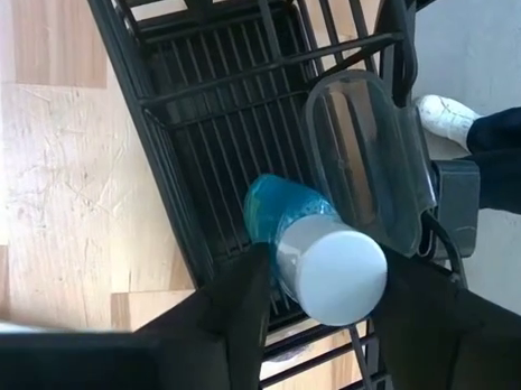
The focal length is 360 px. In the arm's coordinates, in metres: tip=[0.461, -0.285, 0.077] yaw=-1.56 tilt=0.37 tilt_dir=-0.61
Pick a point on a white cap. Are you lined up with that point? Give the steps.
White cap: at (332, 277)
Going straight down, the gripper lands at: (320, 255)
Offset right in the image ~ -0.007 m (as if seen from straight overhead; perspective puts the point's pixel right of the landing spot)
Offset up in the image ~ 0.001 m
Image right, in the arm's axes = (cos(yaw), sin(yaw)) = (cos(-1.56), sin(-1.56)) = (0.011, -1.000)
Image up, in the arm's axes = (-sin(yaw), cos(yaw)) = (1.000, 0.011)
Move = offset right * image right + offset up * image up = -0.007 * (0.011, -1.000) + 0.001 * (1.000, 0.011) = (0.001, 0.007) m
Goal = tip + move = (0.461, -0.285) + (0.001, 0.007) = (0.462, -0.278) m
Distance to move = sqrt(0.001**2 + 0.007**2) = 0.007 m
Lined up (within 0.02 m)? 0.007 < 0.02, so yes
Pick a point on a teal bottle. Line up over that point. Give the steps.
Teal bottle: at (268, 205)
Going straight down, the gripper lands at: (320, 255)
Offset right in the image ~ -0.014 m
Offset up in the image ~ 0.014 m
Image right, in the arm's axes = (cos(yaw), sin(yaw)) = (cos(-1.56), sin(-1.56)) = (0.011, -1.000)
Image up, in the arm's axes = (-sin(yaw), cos(yaw)) = (1.000, 0.011)
Move = offset right * image right + offset up * image up = -0.014 * (0.011, -1.000) + 0.014 * (1.000, 0.011) = (0.014, 0.014) m
Goal = tip + move = (0.461, -0.285) + (0.014, 0.014) = (0.475, -0.271) m
Distance to move = sqrt(0.014**2 + 0.014**2) = 0.01980 m
Lined up to begin with (within 0.02 m)? 0.01980 < 0.02, so yes
